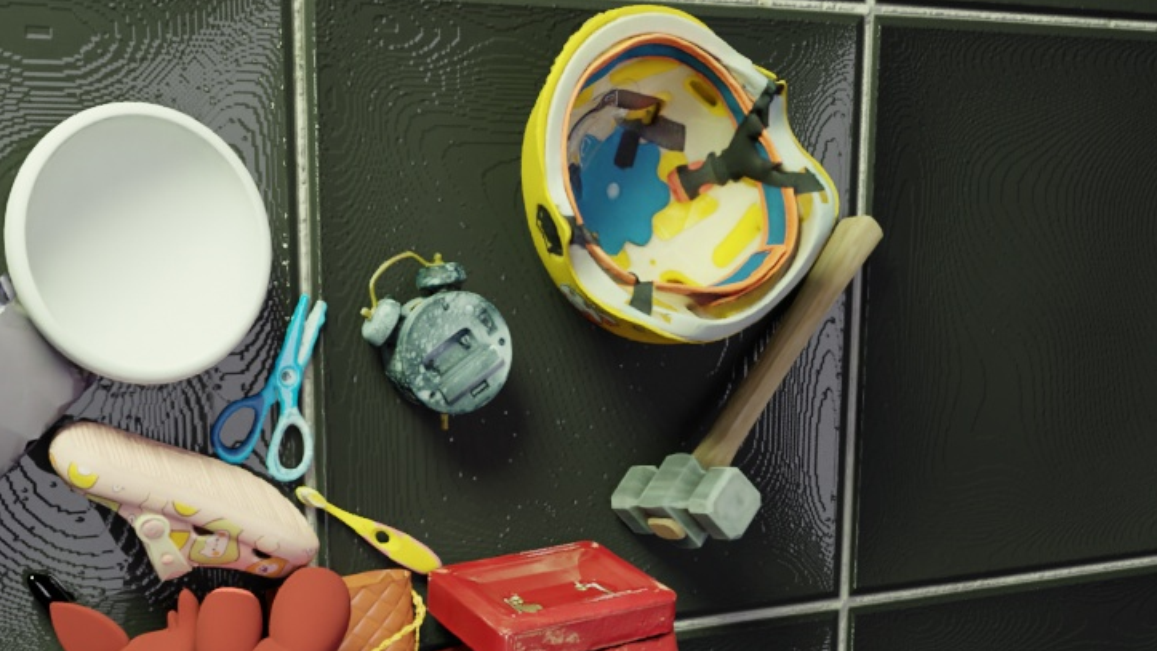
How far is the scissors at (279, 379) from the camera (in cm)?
104.3
